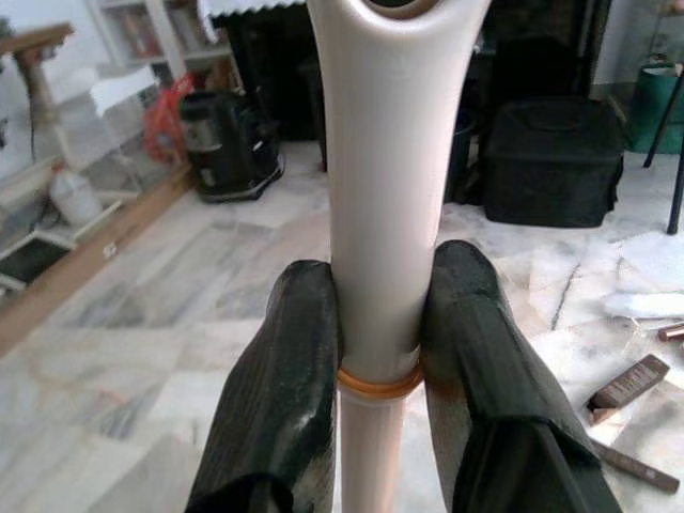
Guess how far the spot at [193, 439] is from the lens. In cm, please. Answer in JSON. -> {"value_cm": 93.0}
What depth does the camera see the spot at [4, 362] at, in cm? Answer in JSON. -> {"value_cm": 120.3}
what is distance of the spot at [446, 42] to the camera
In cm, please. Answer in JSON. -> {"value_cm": 6.1}
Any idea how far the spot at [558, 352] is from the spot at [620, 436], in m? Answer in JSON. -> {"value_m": 0.205}
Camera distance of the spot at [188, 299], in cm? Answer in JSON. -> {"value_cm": 130.9}
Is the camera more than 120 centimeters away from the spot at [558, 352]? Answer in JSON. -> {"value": false}
